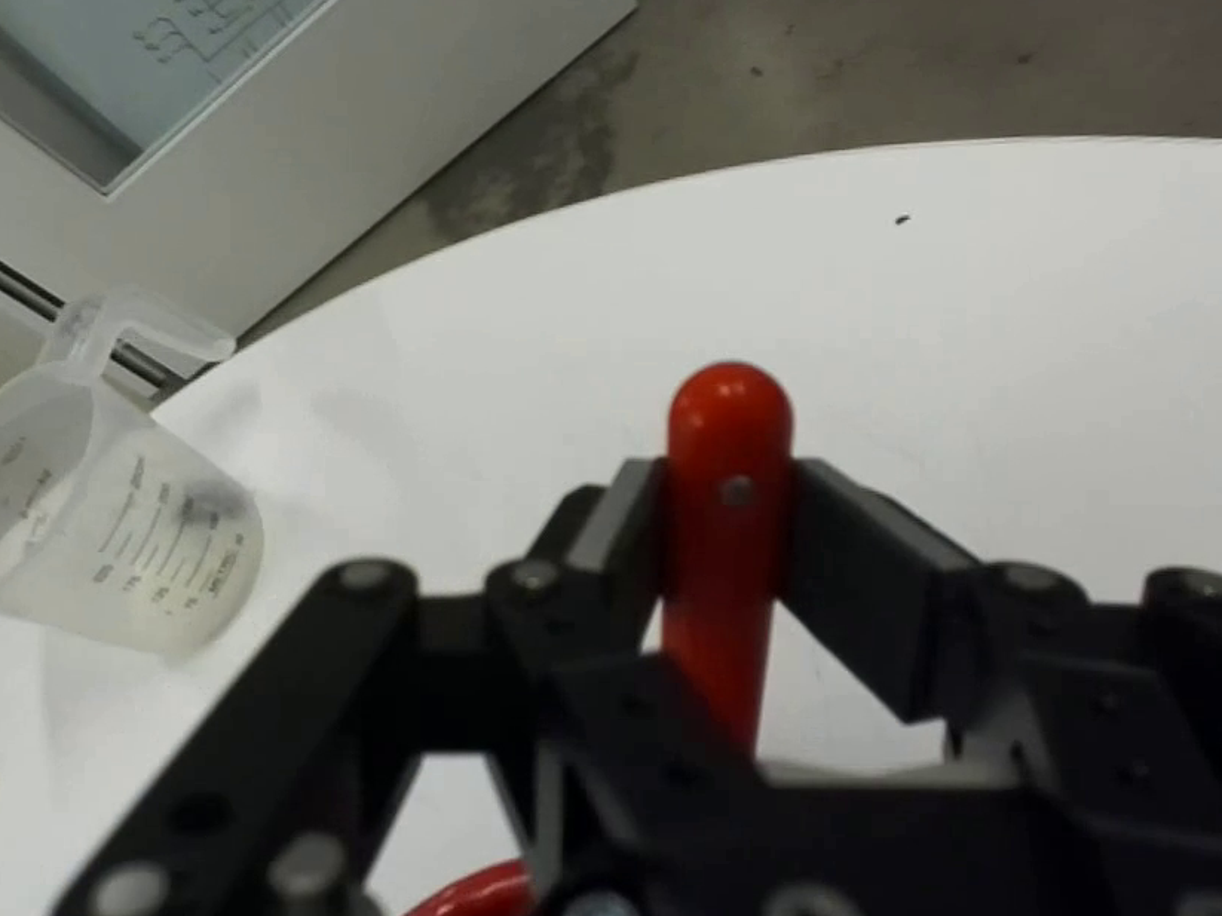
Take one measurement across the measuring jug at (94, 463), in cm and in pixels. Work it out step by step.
True size: about 11.3 cm
Edge pixels: (82, 636), (106, 299)
Size in the image = sqrt((106 - 82)^2 + (636 - 299)^2) = 338 px
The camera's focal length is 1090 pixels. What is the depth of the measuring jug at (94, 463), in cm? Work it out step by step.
Distance from the camera = focal length * true size / size in the image = 1090 * 11.3 / 338 = 36.4 cm
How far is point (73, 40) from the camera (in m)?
1.456
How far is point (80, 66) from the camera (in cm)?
148.0
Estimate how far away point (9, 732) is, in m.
0.426
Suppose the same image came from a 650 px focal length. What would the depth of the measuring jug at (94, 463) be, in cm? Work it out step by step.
Distance from the camera = focal length * true size / size in the image = 650 * 11.3 / 338 = 21.7 cm
